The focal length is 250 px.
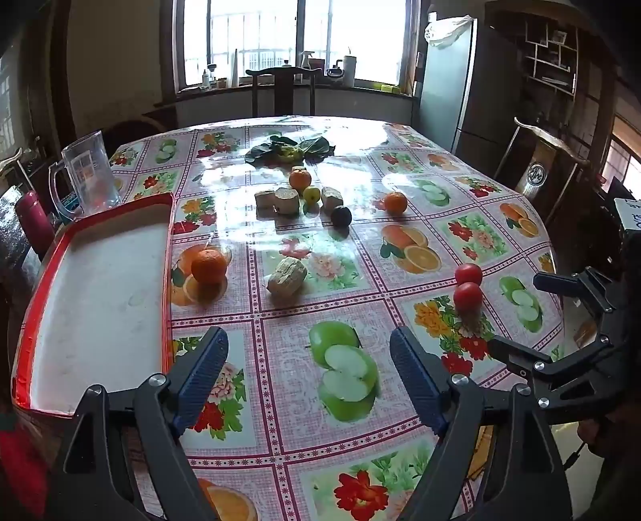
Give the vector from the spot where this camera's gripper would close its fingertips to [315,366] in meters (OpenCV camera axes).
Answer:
(0.005, 0.045, 0.048)

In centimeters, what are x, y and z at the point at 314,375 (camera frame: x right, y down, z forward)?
(0.5, 8.5, 17.3)

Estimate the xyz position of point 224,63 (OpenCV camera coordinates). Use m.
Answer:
(-0.570, -1.360, 1.198)

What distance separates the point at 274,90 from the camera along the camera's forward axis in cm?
125.1

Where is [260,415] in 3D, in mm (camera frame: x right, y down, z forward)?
(-34, 108, 149)

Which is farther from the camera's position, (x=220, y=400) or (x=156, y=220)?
(x=156, y=220)

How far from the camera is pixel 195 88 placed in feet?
3.938

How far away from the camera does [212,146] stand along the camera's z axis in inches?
18.40

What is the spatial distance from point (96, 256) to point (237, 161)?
1.023 ft

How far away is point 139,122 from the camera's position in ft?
3.921

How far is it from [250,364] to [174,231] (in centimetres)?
21.4

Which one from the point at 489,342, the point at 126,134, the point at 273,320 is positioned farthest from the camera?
the point at 126,134

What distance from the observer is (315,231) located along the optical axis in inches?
11.83

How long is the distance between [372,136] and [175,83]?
1.498 metres

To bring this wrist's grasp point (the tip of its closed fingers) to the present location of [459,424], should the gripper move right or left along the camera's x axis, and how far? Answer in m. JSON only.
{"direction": "right", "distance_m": 0.043}

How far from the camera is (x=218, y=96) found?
1251mm

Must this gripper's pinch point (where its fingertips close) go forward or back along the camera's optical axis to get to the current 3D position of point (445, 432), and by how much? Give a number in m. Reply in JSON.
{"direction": "back", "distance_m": 0.079}

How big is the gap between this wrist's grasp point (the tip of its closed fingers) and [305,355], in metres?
0.067

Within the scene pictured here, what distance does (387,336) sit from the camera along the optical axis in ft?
0.657

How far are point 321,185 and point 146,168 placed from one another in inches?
14.82

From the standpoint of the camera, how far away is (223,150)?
0.463 m

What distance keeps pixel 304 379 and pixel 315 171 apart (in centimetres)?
36.2

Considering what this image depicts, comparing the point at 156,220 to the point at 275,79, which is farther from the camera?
the point at 275,79

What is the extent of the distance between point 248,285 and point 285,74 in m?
1.517

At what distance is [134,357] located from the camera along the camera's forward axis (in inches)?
6.51

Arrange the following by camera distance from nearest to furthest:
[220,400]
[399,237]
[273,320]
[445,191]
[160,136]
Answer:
1. [220,400]
2. [273,320]
3. [399,237]
4. [445,191]
5. [160,136]
